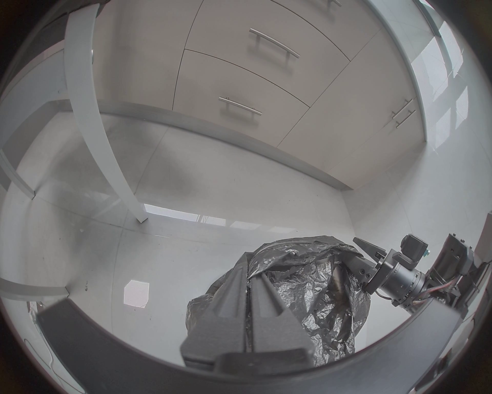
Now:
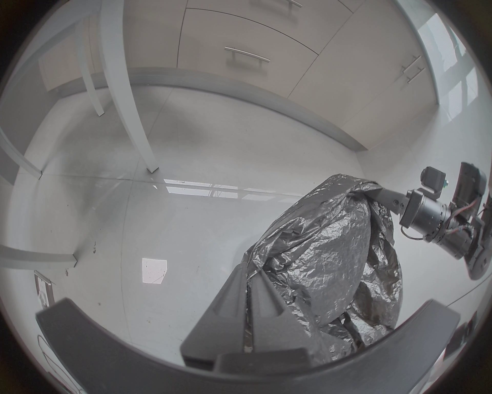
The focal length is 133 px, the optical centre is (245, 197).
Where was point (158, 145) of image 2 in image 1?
[148, 193]
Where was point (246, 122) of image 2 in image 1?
[235, 170]
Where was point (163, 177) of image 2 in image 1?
[152, 228]
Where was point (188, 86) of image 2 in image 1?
[183, 127]
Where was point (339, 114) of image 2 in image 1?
[325, 160]
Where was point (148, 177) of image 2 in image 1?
[137, 227]
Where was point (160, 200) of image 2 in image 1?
[148, 250]
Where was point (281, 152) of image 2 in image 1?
[266, 202]
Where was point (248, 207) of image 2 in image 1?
[230, 261]
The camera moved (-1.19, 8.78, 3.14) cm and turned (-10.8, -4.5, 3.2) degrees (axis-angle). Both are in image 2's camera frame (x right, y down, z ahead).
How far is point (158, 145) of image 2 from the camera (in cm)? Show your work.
Match in image 1: (148, 193)
Lens distortion: too large to triangulate
Depth: about 33.3 cm
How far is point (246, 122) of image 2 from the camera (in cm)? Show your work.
Match in image 1: (235, 170)
Lens distortion: too large to triangulate
Depth: about 48.8 cm
